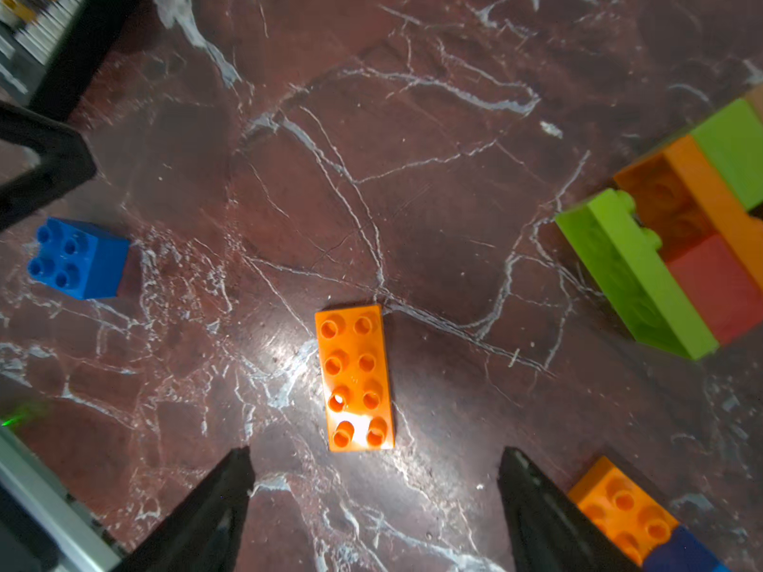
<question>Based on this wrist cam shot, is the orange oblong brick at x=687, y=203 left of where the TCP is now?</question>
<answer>No</answer>
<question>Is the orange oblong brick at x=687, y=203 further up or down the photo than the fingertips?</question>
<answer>The orange oblong brick at x=687, y=203 is further up in the photo.</answer>
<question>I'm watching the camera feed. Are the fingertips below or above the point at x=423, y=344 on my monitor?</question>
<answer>In the 2D image, the fingertips are below the point at x=423, y=344.</answer>
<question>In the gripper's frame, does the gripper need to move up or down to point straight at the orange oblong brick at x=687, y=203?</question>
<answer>Go up.</answer>
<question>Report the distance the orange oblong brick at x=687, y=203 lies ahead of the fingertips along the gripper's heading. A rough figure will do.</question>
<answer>Looks like 5cm.</answer>
